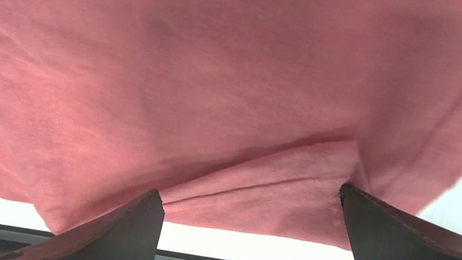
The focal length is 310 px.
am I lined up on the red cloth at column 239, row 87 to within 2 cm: no
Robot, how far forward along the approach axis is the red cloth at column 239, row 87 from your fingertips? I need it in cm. about 2.3 cm
